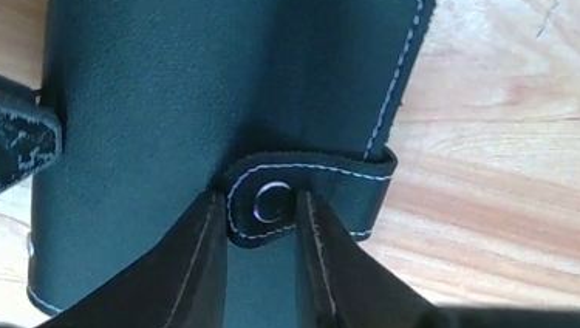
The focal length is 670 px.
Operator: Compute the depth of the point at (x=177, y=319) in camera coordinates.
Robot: 8.7 centimetres
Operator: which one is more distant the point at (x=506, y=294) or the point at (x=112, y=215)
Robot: the point at (x=506, y=294)
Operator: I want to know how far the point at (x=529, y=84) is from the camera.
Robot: 15.6 centimetres
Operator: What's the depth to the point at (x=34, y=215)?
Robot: 16.2 centimetres
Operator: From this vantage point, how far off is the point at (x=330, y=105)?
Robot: 14.3 centimetres
